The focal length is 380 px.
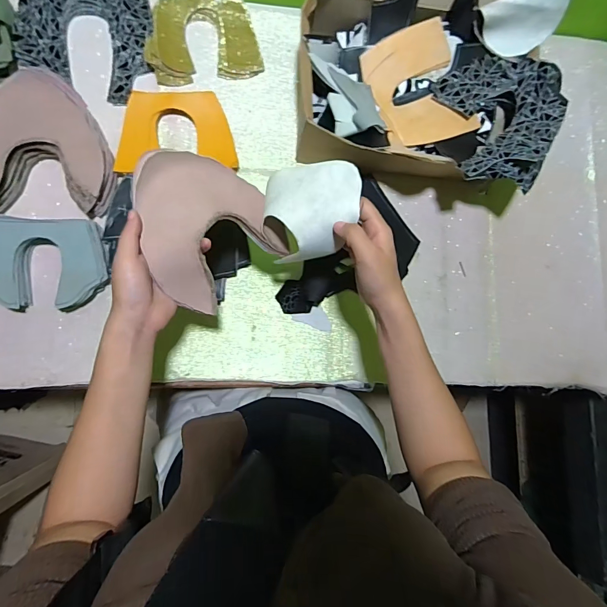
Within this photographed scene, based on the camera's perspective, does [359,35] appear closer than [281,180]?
No

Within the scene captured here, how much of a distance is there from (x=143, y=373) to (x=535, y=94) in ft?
1.953

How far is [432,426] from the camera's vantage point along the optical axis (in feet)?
1.268

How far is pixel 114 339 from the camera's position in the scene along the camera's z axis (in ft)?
1.168

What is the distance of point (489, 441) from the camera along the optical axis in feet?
4.214

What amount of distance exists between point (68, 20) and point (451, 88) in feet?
1.837

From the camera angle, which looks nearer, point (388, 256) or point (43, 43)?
point (388, 256)

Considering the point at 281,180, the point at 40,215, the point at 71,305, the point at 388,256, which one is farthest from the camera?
the point at 40,215

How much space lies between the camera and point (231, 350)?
0.550 m

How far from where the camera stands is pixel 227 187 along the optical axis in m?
0.405

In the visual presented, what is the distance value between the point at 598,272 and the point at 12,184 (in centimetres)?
88.2

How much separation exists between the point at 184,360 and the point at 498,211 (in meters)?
0.546

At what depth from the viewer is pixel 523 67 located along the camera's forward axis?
52.7cm

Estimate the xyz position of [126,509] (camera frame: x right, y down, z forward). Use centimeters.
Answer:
(-16.8, 19.5, 35.8)

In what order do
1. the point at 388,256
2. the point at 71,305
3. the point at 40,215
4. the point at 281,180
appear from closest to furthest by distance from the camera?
1. the point at 388,256
2. the point at 281,180
3. the point at 71,305
4. the point at 40,215

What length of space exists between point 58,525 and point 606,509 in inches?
34.12

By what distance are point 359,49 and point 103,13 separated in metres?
0.379

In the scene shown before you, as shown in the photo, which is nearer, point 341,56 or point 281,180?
point 281,180

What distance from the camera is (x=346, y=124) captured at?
1.666ft

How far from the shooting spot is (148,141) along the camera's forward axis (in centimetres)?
55.0

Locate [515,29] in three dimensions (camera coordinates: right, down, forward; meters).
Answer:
(0.293, -0.378, 0.521)

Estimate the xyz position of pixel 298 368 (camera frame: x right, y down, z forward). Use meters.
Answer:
(-0.008, 0.096, 0.557)

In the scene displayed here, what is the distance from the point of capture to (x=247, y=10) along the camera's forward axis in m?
0.588
